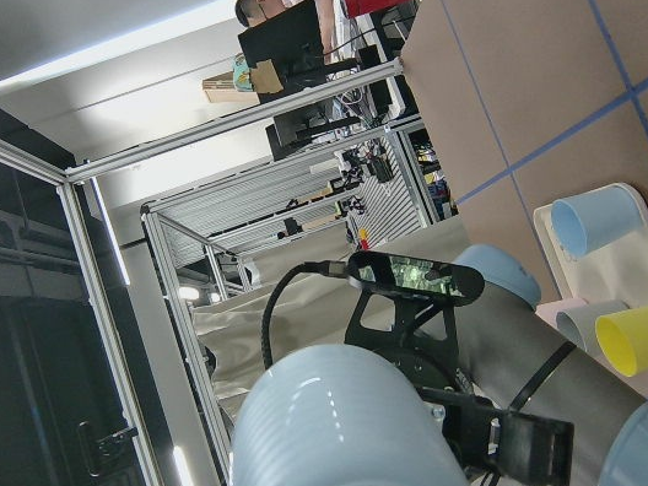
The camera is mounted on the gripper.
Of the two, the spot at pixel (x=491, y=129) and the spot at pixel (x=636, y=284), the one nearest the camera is the spot at pixel (x=636, y=284).
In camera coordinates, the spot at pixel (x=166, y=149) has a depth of 145.9cm.
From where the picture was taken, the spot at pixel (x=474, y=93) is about 106.9cm away.
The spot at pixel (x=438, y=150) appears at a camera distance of 140.7cm.
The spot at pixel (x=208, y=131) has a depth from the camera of 145.8cm.
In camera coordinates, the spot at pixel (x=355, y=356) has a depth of 25.5cm.
